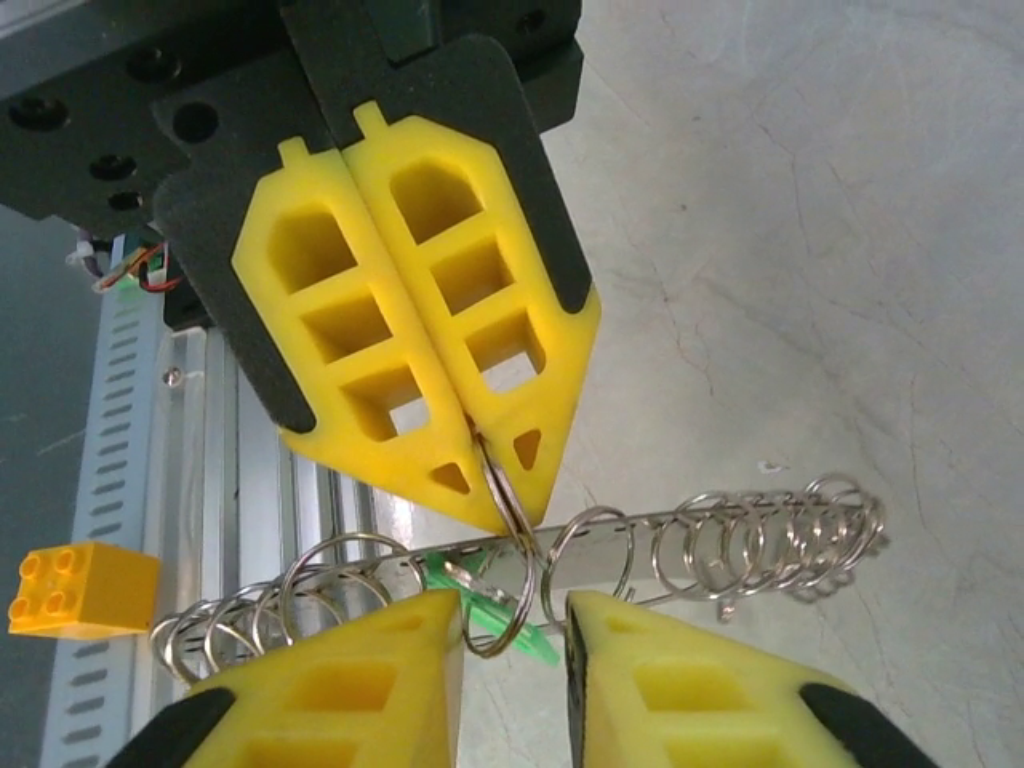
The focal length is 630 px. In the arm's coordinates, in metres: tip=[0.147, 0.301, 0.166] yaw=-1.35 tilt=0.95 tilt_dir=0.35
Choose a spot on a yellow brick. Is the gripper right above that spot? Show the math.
Yellow brick: at (80, 584)
Where the gripper would land: (589, 678)
Error right in the image ~ -0.192 m
Error up in the image ~ 0.033 m
Image right, in the arm's axes = (cos(yaw), sin(yaw)) = (cos(-1.35), sin(-1.35)) = (0.219, -0.976)
Image up, in the arm's axes = (-sin(yaw), cos(yaw)) = (0.976, 0.219)
Move = error right * image right + error up * image up = -0.192 * (0.219, -0.976) + 0.033 * (0.976, 0.219) = (-0.010, 0.195) m
Target = tip + move = (0.147, 0.301) + (-0.010, 0.195) = (0.137, 0.496) m
Length of the move = sqrt((-0.010)**2 + 0.195**2) = 0.195 m
Lined up (within 0.02 m)? 0.195 >= 0.02, so no
